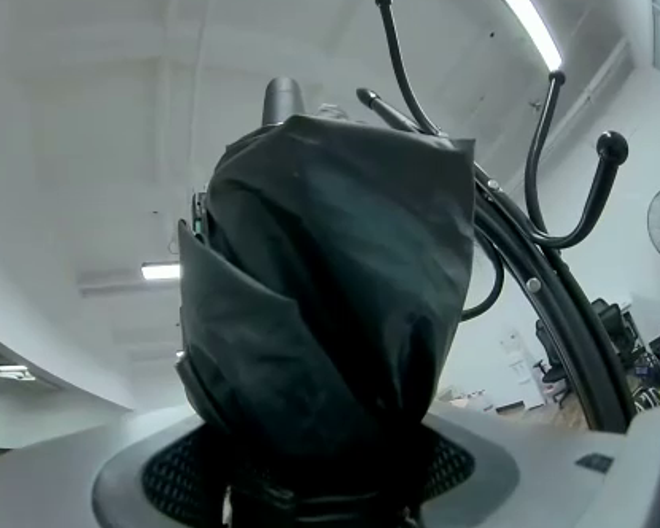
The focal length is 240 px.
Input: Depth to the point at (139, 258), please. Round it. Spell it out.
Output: Two hundred seventy-eight centimetres.
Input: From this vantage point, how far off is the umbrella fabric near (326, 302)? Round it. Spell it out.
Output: Seven centimetres.
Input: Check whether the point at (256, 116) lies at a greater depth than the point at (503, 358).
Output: Nope.
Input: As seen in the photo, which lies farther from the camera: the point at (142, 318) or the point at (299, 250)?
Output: The point at (142, 318).
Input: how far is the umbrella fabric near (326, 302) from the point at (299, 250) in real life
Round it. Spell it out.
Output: Two centimetres.
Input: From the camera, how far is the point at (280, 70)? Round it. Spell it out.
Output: One hundred ninety-six centimetres.
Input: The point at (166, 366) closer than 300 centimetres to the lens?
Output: Nope.
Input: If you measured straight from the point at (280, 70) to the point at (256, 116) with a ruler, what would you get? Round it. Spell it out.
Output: Fifty-two centimetres.
